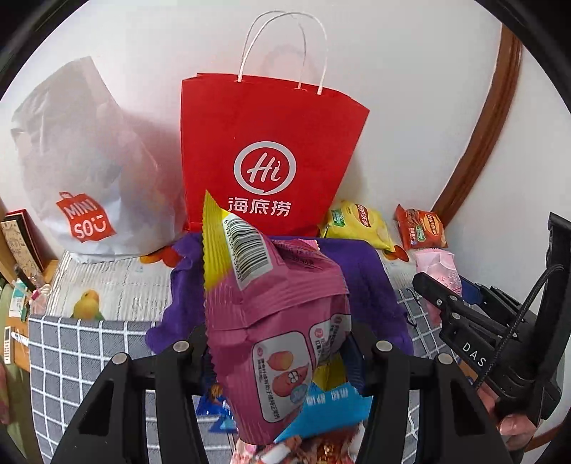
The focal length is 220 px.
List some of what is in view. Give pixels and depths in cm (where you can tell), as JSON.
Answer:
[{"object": "red paper bag", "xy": [271, 157], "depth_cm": 26.8}, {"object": "purple cloth", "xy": [371, 281], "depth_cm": 36.5}, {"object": "white Miniso bag", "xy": [82, 171]}]

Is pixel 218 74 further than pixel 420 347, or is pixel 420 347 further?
pixel 420 347

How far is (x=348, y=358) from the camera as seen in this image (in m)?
0.082

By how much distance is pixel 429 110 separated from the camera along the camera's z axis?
13.36 inches

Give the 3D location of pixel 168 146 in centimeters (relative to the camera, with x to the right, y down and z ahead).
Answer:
(-19.8, -17.9, 31.9)

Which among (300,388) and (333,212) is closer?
(300,388)

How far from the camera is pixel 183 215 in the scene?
0.363 metres

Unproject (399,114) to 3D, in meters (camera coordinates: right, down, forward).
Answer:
(0.246, -0.280, 0.350)

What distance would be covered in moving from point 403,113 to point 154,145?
1.623 feet

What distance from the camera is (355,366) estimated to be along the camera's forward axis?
7.5 cm

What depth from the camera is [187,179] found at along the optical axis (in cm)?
27.4

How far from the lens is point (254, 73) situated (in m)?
0.265

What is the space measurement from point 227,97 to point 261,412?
26.9 centimetres

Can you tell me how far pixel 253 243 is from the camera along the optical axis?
0.281 feet

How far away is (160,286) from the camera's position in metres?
0.297

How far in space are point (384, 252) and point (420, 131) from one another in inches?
11.97

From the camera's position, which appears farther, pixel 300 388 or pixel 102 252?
pixel 102 252

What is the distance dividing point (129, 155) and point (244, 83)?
0.167 meters
